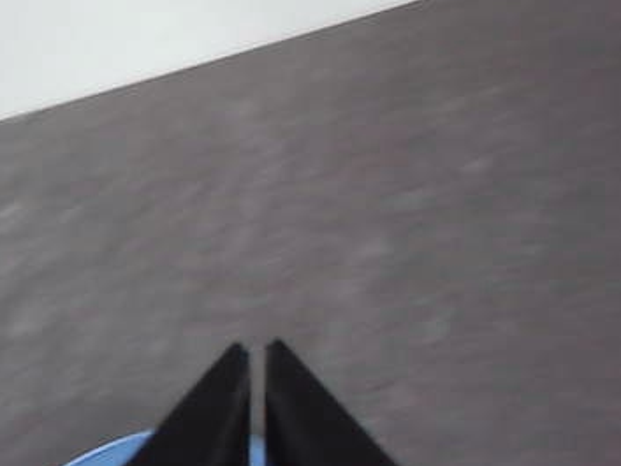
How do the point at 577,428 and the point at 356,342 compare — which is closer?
the point at 577,428

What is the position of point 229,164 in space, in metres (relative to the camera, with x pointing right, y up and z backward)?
(-0.063, 0.053, -0.613)

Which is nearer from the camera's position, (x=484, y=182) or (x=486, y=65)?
(x=484, y=182)

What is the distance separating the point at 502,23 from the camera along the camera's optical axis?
0.638 metres

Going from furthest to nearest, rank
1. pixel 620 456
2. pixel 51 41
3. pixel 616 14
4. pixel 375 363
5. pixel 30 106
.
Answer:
pixel 30 106, pixel 51 41, pixel 616 14, pixel 375 363, pixel 620 456

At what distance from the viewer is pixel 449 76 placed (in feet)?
1.970

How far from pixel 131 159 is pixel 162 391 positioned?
11.40 inches

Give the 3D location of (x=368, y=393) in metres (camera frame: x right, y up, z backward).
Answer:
(0.028, -0.077, -0.394)

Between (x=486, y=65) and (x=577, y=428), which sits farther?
(x=486, y=65)

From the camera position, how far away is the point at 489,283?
0.423m

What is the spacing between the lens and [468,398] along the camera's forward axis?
0.374 metres

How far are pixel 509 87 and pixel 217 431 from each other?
507mm

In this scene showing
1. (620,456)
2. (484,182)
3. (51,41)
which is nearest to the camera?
(620,456)

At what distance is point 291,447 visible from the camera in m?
0.093

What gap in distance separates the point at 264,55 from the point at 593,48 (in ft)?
1.018

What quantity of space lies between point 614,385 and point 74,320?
33.0 centimetres

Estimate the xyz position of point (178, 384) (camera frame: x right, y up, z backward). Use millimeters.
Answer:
(-73, -84, -443)

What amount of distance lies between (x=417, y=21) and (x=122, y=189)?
0.966 feet

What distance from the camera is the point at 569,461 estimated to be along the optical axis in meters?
0.335

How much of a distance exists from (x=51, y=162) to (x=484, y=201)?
432mm

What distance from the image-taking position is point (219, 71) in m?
0.762

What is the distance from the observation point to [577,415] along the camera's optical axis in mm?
349

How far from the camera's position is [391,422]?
1.238 feet
